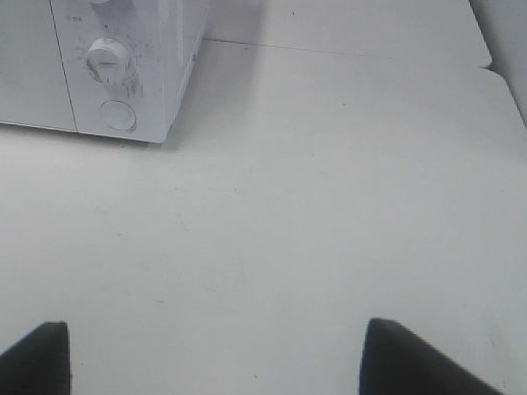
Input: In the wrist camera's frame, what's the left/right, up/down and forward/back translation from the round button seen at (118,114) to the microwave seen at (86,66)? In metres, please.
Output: Left by 0.017 metres, up by 0.030 metres, back by 0.055 metres.
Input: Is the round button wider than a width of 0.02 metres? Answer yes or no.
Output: Yes.
